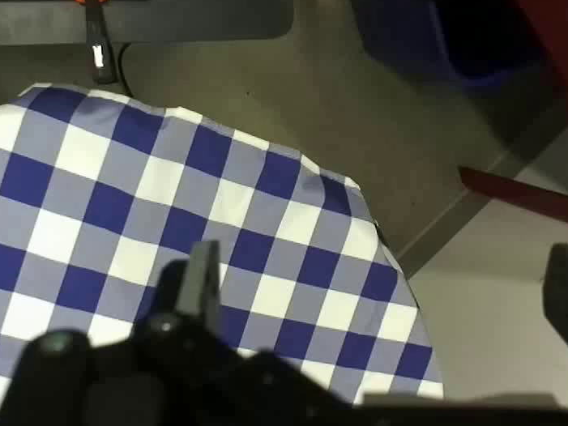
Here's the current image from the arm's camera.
**Depth of the spot at (408, 173) from the viewer?**
around 135.5 centimetres

**The spot at (294, 204) — depth?**
around 62.1 centimetres

**Is it the case that the spot at (559, 112) is closer to the camera than the spot at (422, 67)? True or false?**
false

**Guess how far the spot at (46, 304) is from the lens.**
around 57.2 centimetres

**Compute the depth of the spot at (266, 128) in camera coordinates.**
around 124.0 centimetres

**How far is the spot at (292, 209) from where the picture was taken?**
around 62.1 centimetres

